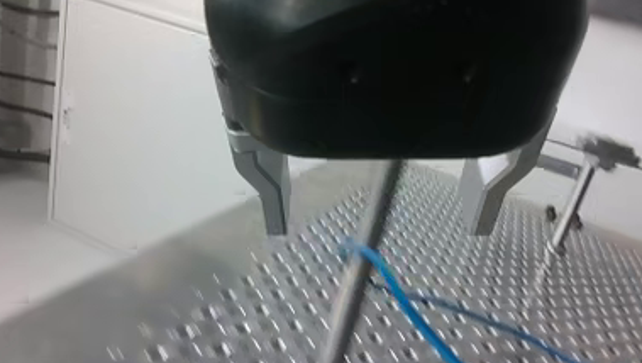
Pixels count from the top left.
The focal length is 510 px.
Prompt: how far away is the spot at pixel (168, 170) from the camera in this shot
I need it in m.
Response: Around 1.400 m.

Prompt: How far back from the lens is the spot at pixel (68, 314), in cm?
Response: Its depth is about 23.6 cm.

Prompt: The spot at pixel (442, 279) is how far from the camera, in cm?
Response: Roughly 36.7 cm.

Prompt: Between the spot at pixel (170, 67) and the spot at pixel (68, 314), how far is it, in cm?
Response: approx 117.2 cm

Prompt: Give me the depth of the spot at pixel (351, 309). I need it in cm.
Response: Depth: 21.7 cm.

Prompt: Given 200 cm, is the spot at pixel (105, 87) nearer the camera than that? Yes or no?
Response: Yes

